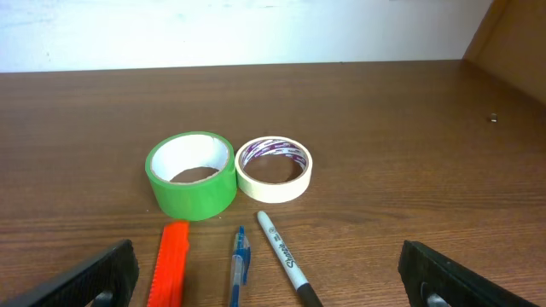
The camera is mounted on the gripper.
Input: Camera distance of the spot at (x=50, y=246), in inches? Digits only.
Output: 10.1
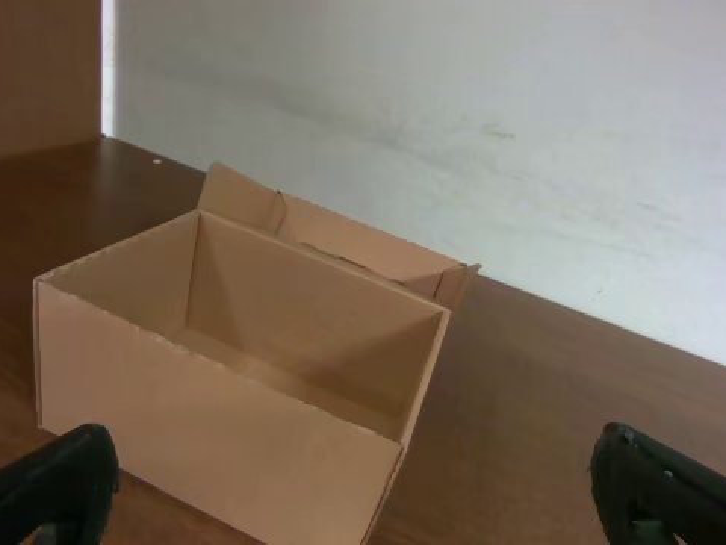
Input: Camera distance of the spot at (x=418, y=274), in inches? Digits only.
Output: 17.9
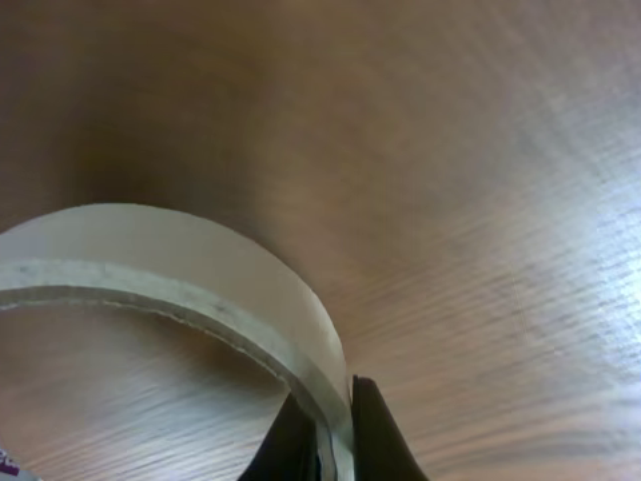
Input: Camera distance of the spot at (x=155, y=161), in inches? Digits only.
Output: 4.0
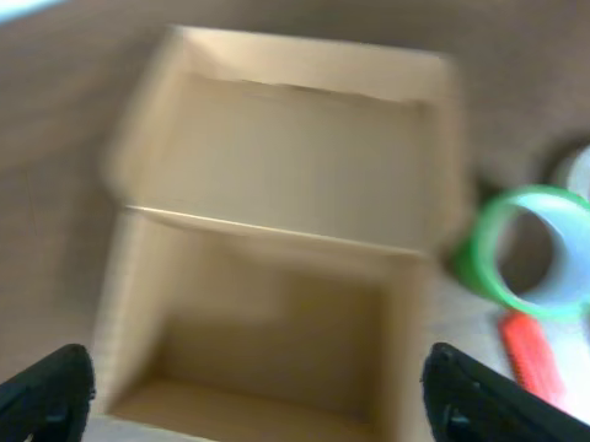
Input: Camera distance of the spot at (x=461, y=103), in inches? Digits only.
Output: 13.7
